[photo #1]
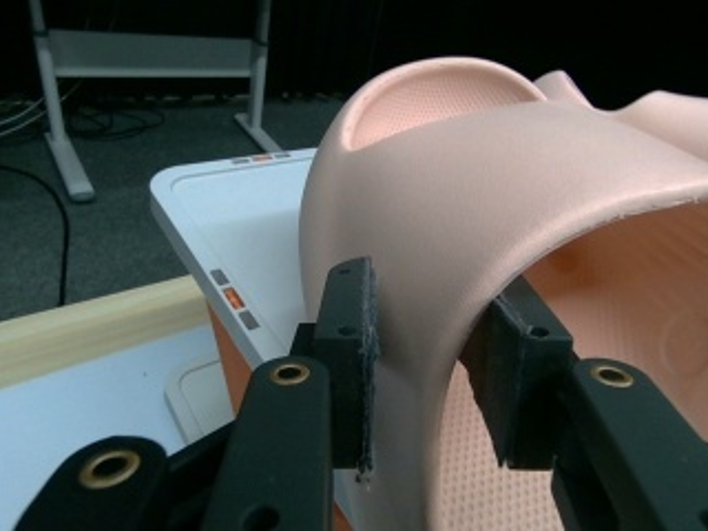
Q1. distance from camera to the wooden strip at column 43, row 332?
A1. The wooden strip at column 43, row 332 appears at a camera distance of 386 mm.

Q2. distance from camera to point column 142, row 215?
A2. Point column 142, row 215 lies at roughly 1552 mm from the camera.

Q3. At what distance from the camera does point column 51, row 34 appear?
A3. In this image, the depth of point column 51, row 34 is roughly 1559 mm.

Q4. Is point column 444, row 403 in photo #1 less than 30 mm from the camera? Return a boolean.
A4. False

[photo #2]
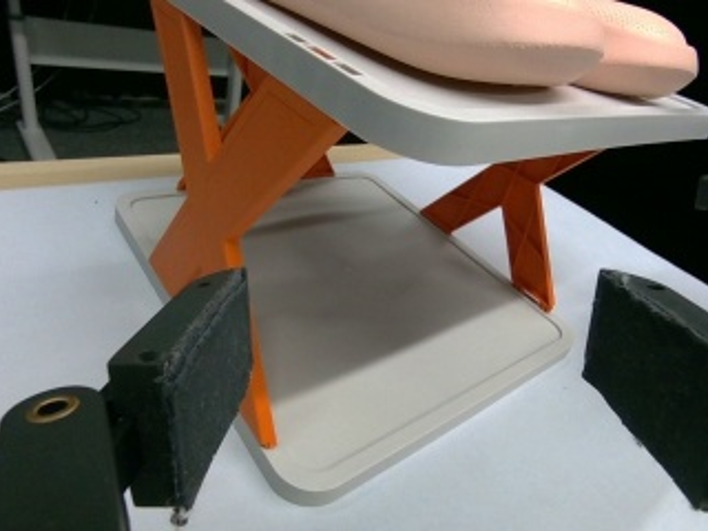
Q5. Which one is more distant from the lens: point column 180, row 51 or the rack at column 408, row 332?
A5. Of the two, point column 180, row 51 and the rack at column 408, row 332, the farther is the rack at column 408, row 332.

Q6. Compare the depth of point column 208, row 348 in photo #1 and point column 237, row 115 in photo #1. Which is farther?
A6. Of point column 208, row 348 in photo #1 and point column 237, row 115 in photo #1, the one farther from the camera is point column 237, row 115 in photo #1.

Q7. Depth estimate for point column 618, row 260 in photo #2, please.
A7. The depth at point column 618, row 260 in photo #2 is 479 mm.

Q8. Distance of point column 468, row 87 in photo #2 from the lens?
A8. Point column 468, row 87 in photo #2 lies at roughly 160 mm from the camera.

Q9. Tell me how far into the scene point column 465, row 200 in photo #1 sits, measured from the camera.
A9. The distance between the lens and point column 465, row 200 in photo #1 is 91 mm.

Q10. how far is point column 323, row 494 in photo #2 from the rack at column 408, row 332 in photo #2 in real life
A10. In the real scene, the rack at column 408, row 332 in photo #2 and point column 323, row 494 in photo #2 are separated by 117 mm, point to point.

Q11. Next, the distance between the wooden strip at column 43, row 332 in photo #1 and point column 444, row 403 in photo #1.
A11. The 3D distance between the wooden strip at column 43, row 332 in photo #1 and point column 444, row 403 in photo #1 comes to 400 mm.

